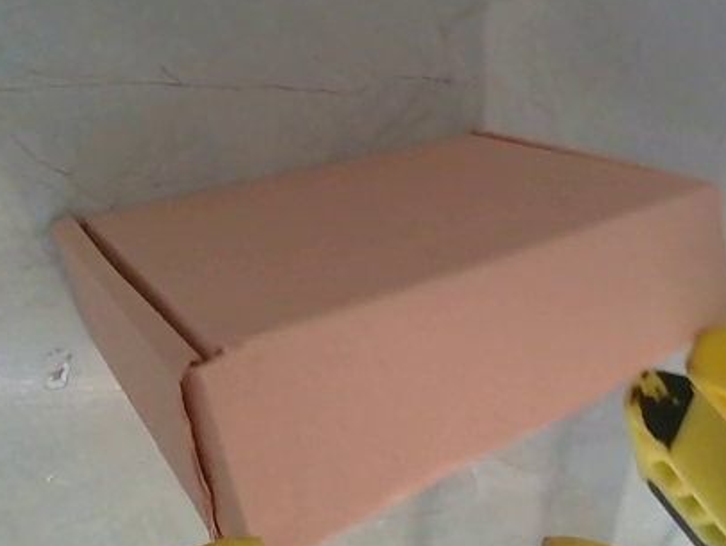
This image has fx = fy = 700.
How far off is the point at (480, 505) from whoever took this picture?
The estimated depth of the point at (480, 505) from the camera is 34.9 cm.
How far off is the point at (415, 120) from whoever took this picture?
The estimated depth of the point at (415, 120) from the camera is 24.9 cm.
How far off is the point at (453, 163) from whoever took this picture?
The estimated depth of the point at (453, 163) from the camera is 22.1 cm.
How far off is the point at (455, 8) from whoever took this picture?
The estimated depth of the point at (455, 8) from the camera is 24.2 cm.
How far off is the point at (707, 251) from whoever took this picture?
The estimated depth of the point at (707, 251) from the camera is 18.1 cm.
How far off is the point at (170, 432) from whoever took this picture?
The estimated depth of the point at (170, 432) from the camera is 13.6 cm.
